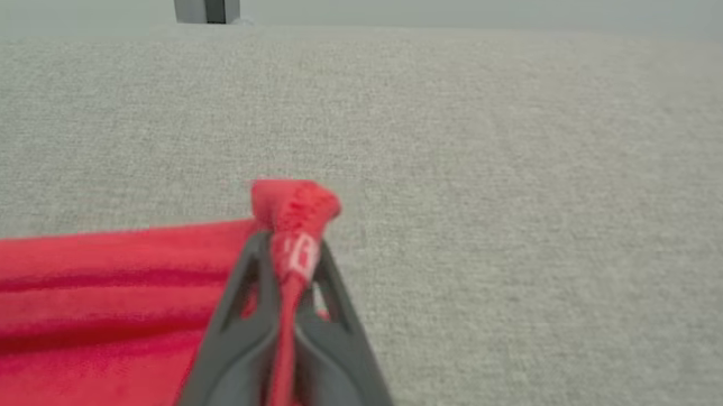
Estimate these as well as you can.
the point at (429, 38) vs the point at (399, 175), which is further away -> The point at (429, 38)
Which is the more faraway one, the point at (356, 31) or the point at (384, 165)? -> The point at (356, 31)
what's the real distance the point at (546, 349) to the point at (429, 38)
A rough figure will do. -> About 231 millimetres
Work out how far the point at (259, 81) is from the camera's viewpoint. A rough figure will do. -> About 274 millimetres
